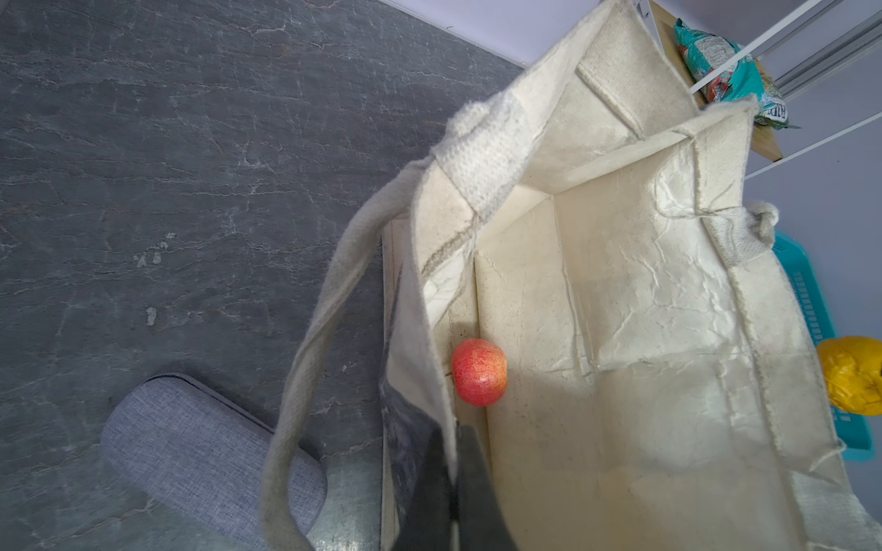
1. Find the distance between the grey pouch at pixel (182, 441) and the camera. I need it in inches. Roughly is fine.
9 in
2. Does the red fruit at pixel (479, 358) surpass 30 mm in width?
Yes
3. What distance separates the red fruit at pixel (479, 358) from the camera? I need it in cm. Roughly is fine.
30 cm
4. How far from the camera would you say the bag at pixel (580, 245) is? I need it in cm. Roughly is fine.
29 cm
